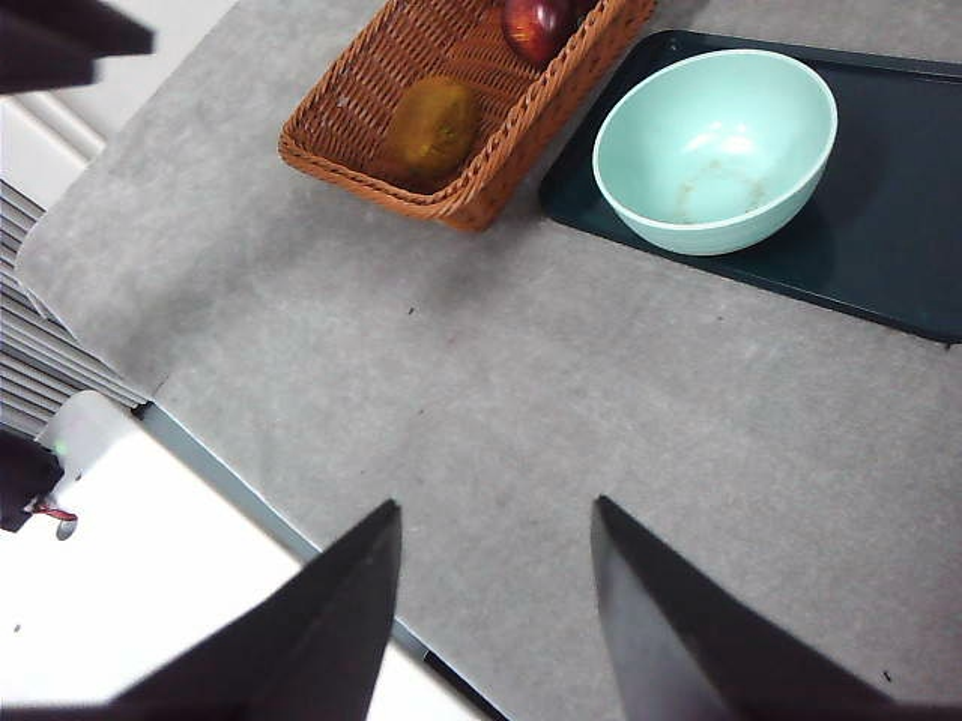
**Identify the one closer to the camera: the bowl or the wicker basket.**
bowl

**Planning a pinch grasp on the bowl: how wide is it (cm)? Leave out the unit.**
12

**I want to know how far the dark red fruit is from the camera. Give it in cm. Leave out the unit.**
44

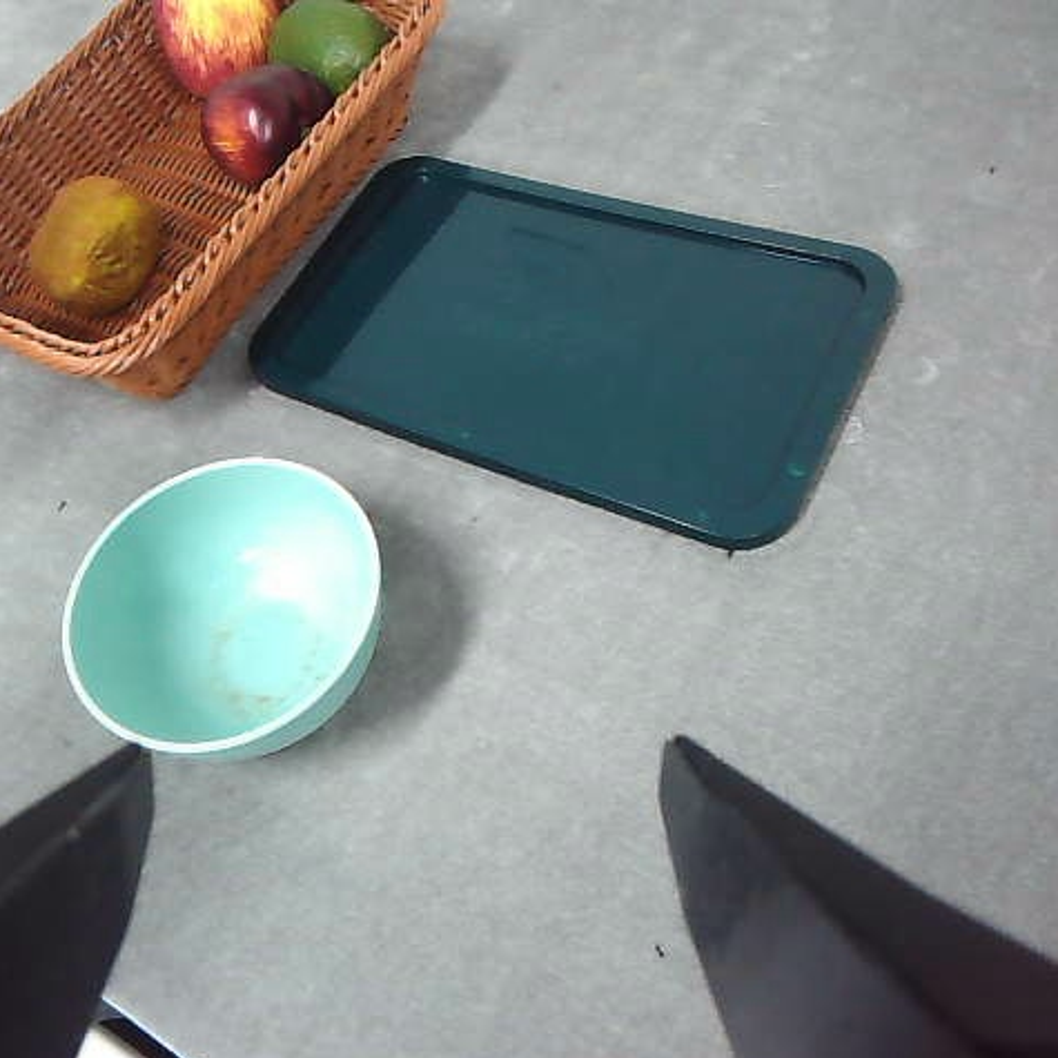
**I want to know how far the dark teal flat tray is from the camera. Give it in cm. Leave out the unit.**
46

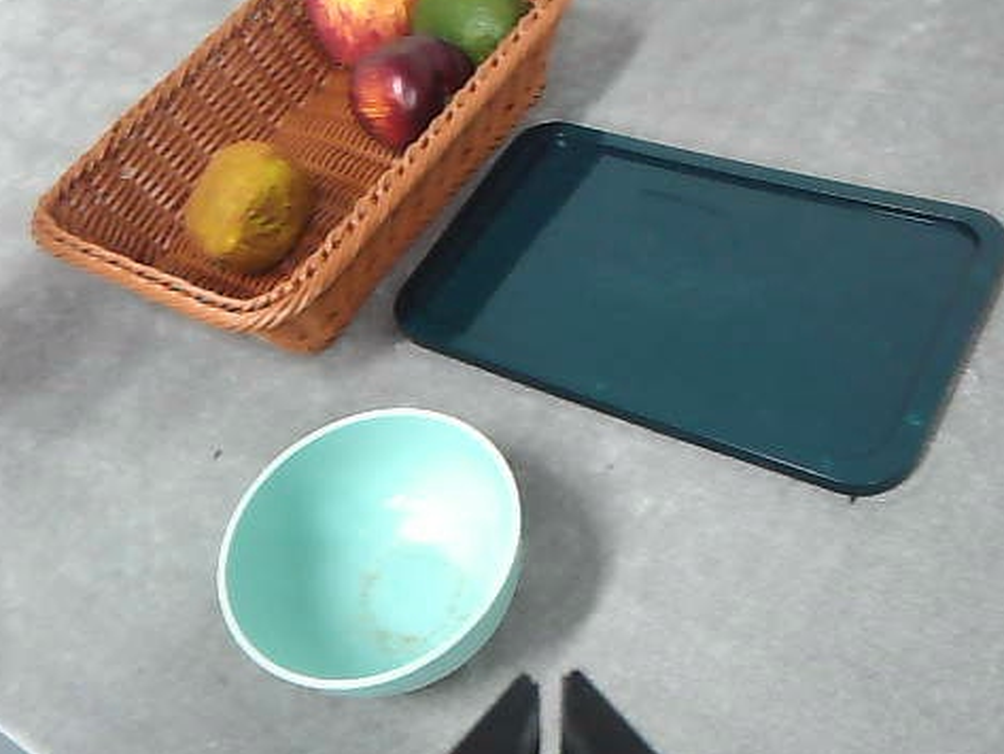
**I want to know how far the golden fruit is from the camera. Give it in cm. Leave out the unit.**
48

